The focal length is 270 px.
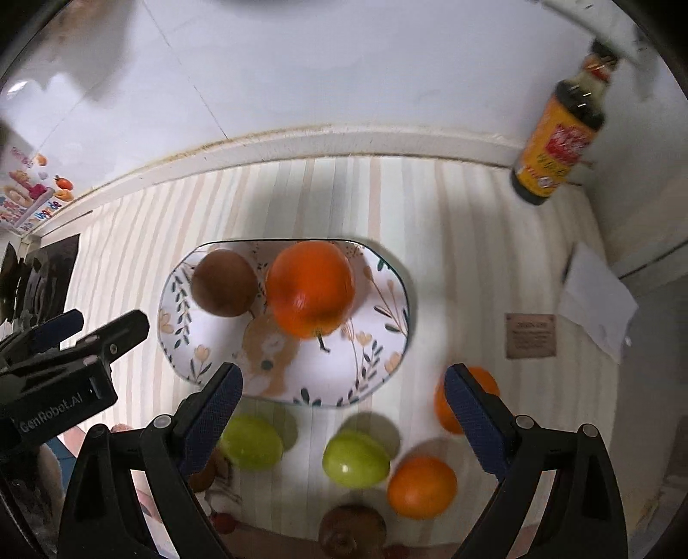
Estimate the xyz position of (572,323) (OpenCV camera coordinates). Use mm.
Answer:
(272, 36, 229)

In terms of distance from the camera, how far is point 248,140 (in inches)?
11.48

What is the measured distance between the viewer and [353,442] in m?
0.195

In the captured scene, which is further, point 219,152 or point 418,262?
point 219,152

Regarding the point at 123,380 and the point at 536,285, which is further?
the point at 123,380

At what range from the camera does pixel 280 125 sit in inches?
10.99

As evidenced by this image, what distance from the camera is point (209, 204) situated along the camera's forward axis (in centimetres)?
32.1

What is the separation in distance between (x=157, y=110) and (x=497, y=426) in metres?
0.421

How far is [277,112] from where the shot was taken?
0.844 ft

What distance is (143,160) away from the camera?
11.91 inches

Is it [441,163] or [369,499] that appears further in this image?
[441,163]

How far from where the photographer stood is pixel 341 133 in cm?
28.0

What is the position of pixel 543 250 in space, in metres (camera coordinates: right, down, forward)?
(0.241, -0.052, 0.255)

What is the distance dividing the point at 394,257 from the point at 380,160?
0.440ft

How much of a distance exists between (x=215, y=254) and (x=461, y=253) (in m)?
0.248

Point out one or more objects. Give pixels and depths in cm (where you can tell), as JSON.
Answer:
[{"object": "large orange", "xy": [310, 287], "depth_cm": 19.5}, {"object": "smaller orange", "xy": [422, 486], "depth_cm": 17.3}, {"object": "brown pear-like fruit", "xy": [224, 283], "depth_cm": 21.9}, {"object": "dark sauce bottle", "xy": [555, 141]}, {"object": "floral plate", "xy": [194, 344], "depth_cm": 26.2}, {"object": "white paper", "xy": [598, 300]}]

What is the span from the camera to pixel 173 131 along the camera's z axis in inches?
10.25

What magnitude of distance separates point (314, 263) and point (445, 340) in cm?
14.6
